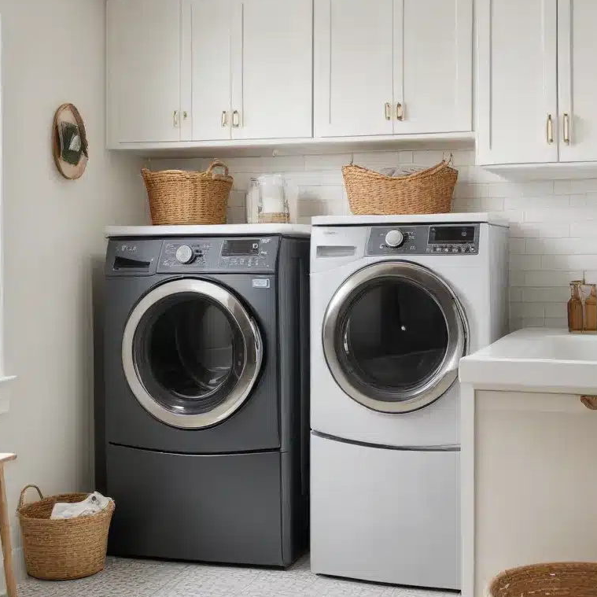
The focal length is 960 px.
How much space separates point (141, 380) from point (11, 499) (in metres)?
0.65

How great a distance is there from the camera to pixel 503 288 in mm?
3828

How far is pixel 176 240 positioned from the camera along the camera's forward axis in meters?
3.79

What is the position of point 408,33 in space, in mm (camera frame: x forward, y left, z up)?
(3807, -436, 1049)

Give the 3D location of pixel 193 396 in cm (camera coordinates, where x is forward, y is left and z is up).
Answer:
(378, 41, -38)

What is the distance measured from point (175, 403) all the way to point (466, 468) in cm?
151

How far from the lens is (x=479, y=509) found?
2.59 metres

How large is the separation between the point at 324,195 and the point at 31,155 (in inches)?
51.0

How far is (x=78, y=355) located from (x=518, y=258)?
187cm

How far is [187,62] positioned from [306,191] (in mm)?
754

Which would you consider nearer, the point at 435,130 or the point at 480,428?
the point at 480,428

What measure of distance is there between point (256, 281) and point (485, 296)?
2.81 ft

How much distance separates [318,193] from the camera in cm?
426

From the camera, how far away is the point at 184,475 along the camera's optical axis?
375 centimetres

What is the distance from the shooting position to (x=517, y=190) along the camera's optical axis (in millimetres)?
4007

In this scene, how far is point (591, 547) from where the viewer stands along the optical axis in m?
2.51

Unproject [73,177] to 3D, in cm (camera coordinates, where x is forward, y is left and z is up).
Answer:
(387, 90, 49)

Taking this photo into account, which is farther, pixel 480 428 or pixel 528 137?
pixel 528 137

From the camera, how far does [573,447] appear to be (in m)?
2.50

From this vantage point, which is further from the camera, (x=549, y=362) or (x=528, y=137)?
(x=528, y=137)

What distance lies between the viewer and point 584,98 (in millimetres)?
3533
